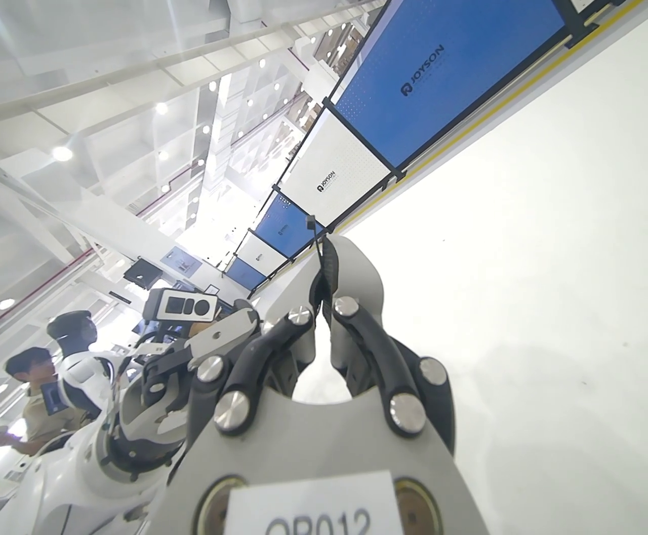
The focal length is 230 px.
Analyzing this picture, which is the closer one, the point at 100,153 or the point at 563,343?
the point at 563,343

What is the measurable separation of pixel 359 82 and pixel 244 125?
4434mm

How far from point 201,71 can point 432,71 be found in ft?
11.702

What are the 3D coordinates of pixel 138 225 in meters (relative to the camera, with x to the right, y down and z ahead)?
(-2.921, -0.367, 3.267)

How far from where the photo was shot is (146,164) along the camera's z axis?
392.1cm

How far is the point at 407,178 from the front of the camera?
1922 mm

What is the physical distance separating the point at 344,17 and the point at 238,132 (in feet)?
11.648

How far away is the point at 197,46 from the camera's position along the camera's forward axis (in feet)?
11.219

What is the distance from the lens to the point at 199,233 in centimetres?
477.3

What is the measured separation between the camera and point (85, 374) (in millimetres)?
1016

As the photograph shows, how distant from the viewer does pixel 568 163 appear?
218 mm

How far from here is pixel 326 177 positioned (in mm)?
2315

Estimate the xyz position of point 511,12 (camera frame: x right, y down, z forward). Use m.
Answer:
(0.976, -1.353, 1.277)

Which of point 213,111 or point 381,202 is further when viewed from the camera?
point 213,111

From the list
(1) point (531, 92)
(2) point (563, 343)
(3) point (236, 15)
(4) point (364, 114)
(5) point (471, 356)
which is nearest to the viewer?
(2) point (563, 343)

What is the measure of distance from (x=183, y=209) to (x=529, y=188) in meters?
6.047

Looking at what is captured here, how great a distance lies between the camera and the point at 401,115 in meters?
1.769

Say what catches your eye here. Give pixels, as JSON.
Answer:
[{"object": "zip tie", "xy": [313, 235]}]
